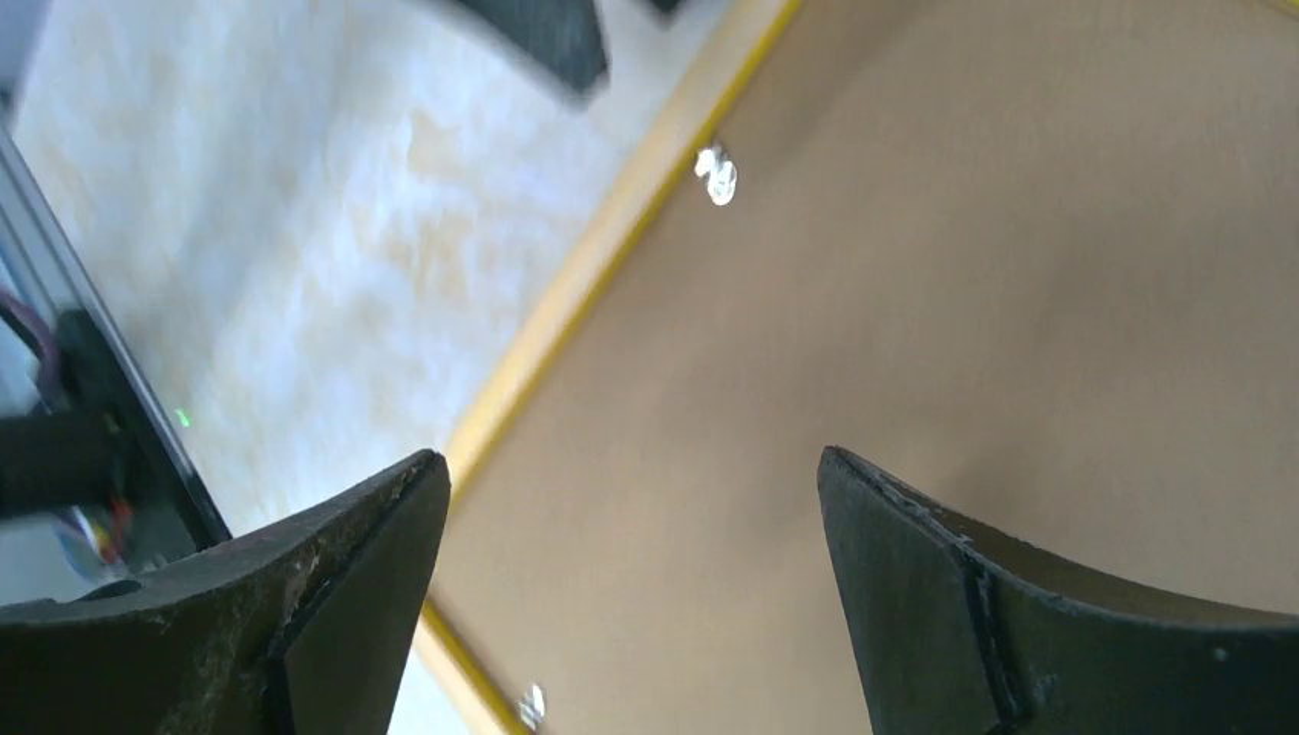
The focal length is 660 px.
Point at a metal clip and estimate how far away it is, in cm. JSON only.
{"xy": [714, 167], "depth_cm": 20.6}
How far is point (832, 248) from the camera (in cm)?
19.3
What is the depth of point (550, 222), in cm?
24.8
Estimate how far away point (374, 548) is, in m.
0.11
